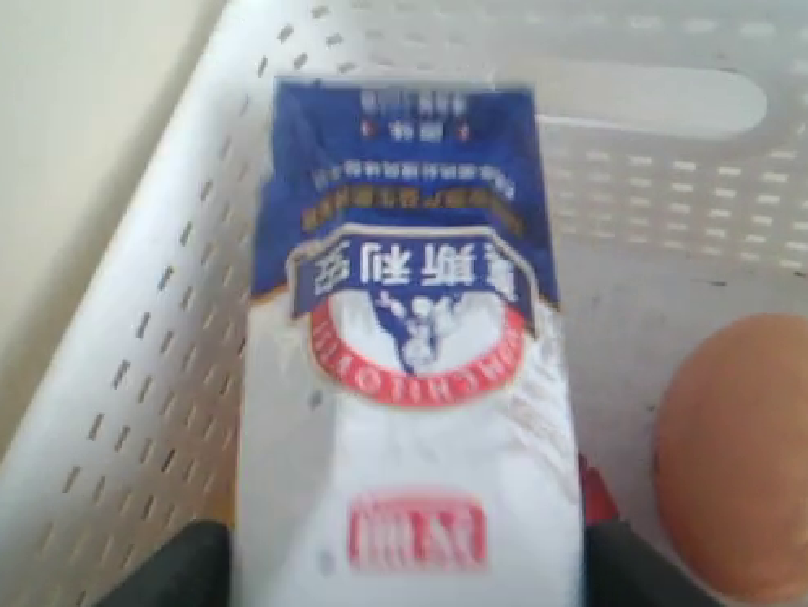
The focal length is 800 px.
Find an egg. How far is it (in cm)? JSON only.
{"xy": [769, 455], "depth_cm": 14.7}
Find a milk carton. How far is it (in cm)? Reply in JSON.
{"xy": [404, 374], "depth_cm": 10.6}
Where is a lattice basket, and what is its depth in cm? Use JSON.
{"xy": [128, 422], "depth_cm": 14.9}
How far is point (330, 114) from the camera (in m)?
0.126
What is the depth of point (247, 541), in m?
0.101
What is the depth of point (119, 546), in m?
0.153
